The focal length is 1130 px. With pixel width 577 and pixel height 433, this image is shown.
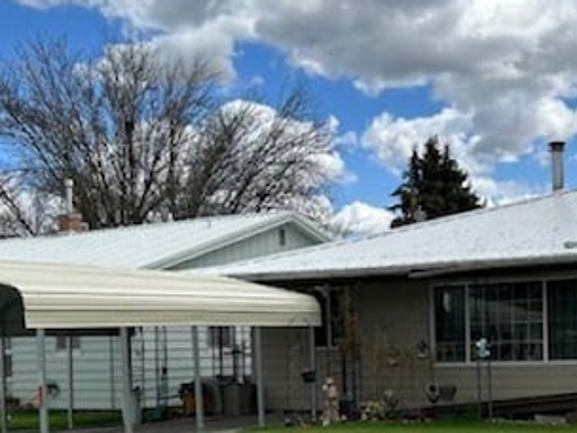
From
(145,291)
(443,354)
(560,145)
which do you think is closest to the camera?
(145,291)

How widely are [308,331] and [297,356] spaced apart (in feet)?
2.27

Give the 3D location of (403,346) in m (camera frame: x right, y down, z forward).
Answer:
(1.83, 2.07, 17.89)

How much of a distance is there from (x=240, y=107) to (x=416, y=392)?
24120 mm

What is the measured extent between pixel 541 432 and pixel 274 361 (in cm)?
656

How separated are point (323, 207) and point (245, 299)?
23767mm

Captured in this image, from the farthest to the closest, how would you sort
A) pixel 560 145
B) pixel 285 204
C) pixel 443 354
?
pixel 285 204
pixel 560 145
pixel 443 354

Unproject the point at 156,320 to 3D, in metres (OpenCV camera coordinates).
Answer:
(-1.65, 1.31, 14.45)

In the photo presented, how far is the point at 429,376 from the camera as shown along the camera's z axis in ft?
57.7

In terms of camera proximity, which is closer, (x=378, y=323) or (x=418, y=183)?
(x=378, y=323)

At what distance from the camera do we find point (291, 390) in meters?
19.3

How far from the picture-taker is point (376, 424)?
16.2 m

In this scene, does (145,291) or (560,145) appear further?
(560,145)

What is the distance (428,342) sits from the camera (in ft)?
57.8

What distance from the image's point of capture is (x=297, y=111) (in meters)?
40.2

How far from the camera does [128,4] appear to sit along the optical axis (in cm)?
3237

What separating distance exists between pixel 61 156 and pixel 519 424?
91.9ft

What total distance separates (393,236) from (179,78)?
902 inches

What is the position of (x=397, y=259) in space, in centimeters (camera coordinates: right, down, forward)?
(168, 66, 1730)

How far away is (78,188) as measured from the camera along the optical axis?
4026cm

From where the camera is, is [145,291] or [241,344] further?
[241,344]

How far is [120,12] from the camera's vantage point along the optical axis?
1489 inches

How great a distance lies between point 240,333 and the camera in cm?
2214
